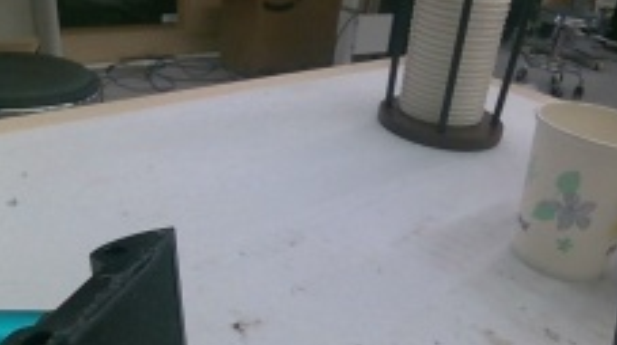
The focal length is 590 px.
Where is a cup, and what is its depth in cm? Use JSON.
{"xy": [602, 150], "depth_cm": 28.2}
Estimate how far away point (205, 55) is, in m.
2.934
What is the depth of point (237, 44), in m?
2.731
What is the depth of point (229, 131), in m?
0.439
